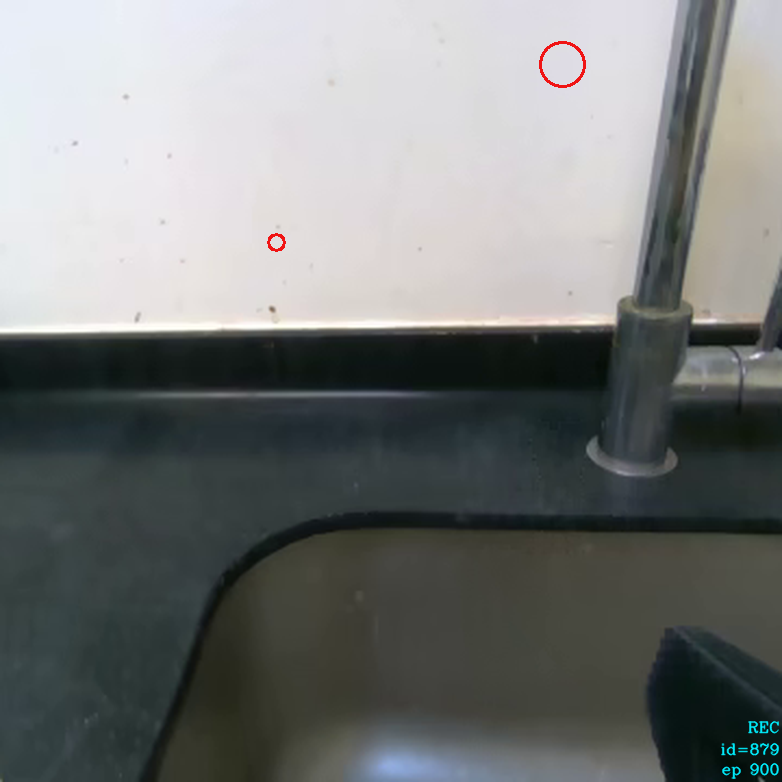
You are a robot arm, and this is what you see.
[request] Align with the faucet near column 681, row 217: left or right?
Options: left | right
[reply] right
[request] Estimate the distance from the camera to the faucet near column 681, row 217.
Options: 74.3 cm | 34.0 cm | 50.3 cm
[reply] 34.0 cm
